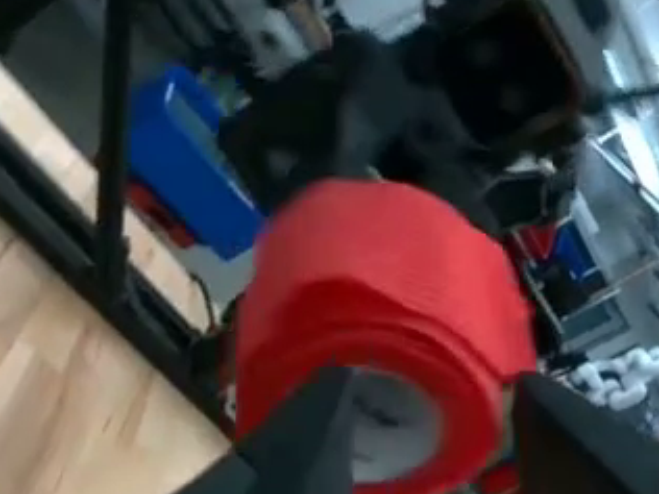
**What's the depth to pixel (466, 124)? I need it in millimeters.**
229 mm

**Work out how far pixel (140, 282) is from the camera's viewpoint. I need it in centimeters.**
67.7 cm

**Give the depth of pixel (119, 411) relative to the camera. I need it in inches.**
22.8 in

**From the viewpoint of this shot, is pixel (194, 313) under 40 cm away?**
no

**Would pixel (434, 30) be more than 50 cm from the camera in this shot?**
no

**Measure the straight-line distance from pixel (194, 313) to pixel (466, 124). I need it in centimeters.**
57.8 cm

